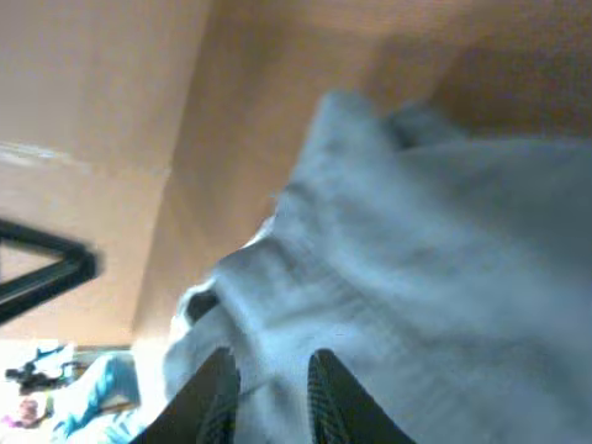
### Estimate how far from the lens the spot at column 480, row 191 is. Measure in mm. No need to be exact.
Around 147mm

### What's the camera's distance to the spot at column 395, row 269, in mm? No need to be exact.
Around 165mm

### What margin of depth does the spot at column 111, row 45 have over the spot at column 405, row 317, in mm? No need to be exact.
Around 447mm

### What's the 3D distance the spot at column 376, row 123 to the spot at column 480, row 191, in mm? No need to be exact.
Around 59mm

